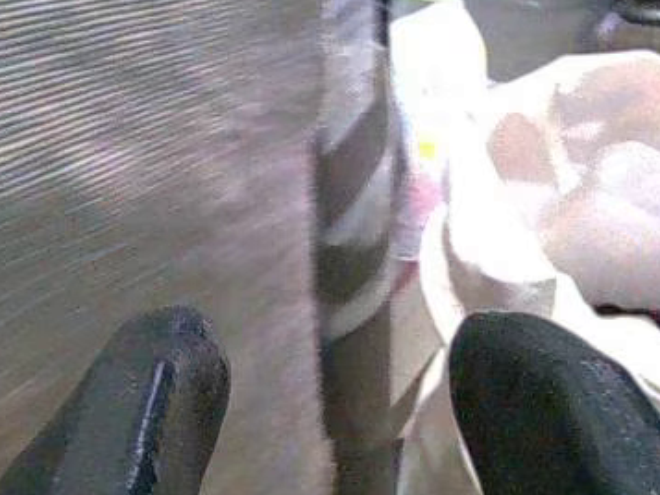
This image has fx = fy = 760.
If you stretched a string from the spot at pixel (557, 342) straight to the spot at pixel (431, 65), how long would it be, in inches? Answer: 24.8
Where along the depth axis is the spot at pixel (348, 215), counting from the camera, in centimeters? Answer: 30.9
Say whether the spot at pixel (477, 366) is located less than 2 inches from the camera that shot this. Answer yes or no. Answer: No
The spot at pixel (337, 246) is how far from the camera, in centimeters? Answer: 30.6
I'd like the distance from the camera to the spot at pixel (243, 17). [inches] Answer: 7.6
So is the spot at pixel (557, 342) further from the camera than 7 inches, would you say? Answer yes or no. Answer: No
